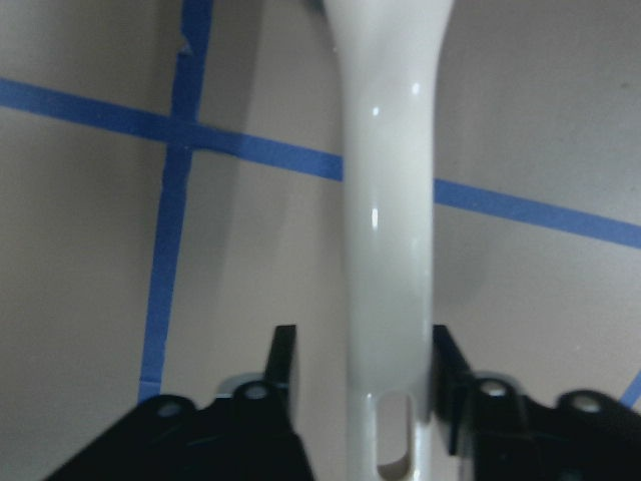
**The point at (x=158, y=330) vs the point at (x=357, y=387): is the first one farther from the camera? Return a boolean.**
True

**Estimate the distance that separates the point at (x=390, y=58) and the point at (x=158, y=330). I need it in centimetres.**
15.4 cm

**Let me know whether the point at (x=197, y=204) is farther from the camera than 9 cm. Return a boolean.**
True

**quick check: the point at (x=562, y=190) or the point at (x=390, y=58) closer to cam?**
The point at (x=390, y=58)

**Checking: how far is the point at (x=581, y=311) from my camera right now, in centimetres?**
21.9 cm

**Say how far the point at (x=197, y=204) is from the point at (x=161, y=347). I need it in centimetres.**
7.3 cm

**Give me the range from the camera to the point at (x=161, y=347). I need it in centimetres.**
21.3 cm

